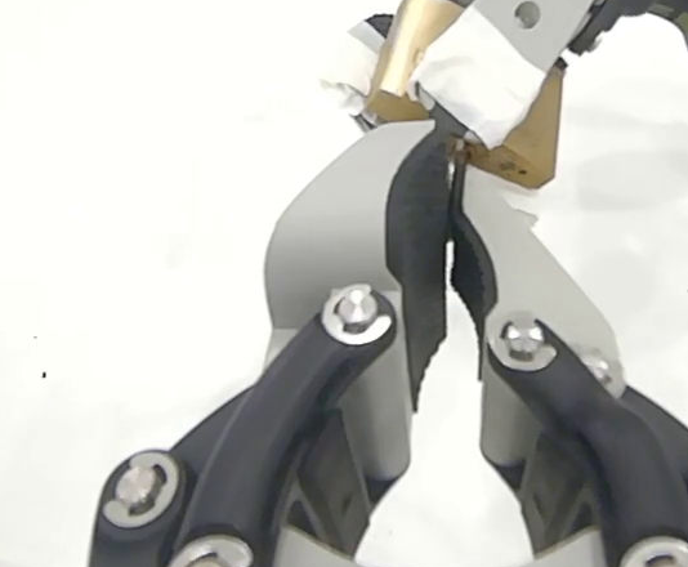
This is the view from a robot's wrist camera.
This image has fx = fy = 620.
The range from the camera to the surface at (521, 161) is 5 inches.
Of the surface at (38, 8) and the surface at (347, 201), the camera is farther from the surface at (38, 8).
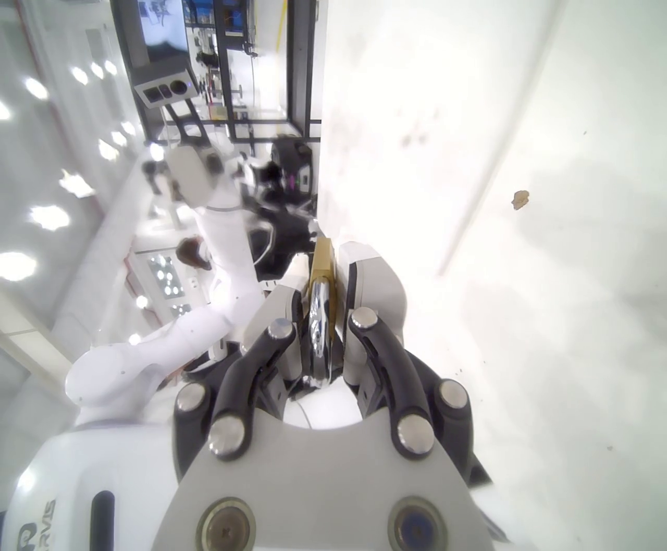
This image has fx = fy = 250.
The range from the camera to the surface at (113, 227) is 161 inches.
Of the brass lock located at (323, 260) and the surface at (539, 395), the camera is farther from the surface at (539, 395).
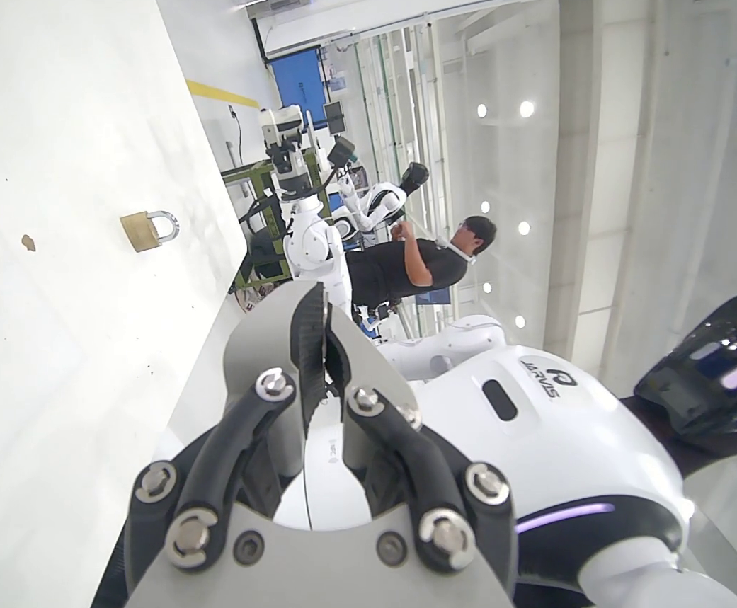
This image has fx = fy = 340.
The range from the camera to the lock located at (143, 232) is 15 inches.
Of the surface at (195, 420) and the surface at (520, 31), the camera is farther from the surface at (520, 31).
